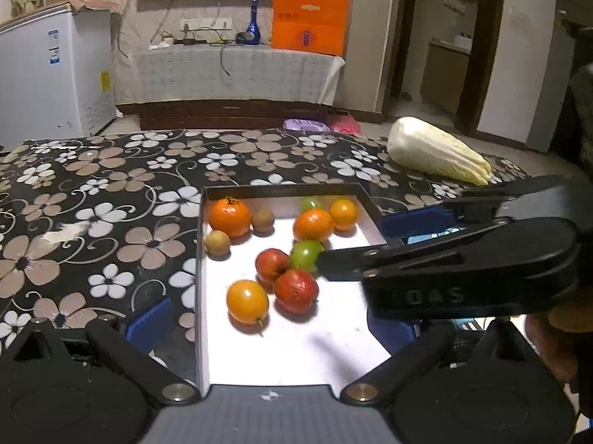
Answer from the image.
Prompt: Is the red fruit @ (296, 289) too wide for a 0.78 inches grip? True or false?
Response: True

Prompt: If the gripper fingers can only open to 1 inch, is the large orange @ (228, 216) narrow enough to fit between them? True or false?
Response: False

Prompt: Should the large orange @ (228, 216) go down or up in the frame in order to reach the red fruit @ (296, 289)?
Response: down

Prompt: Tell me the move, in the camera's own directions (left/right, up/down, forward/back), that brings the red fruit @ (296, 289) to where the green fruit @ (305, 252) is. [inches]
Response: 0.4 to the right, then 1.0 up, then 1.5 forward

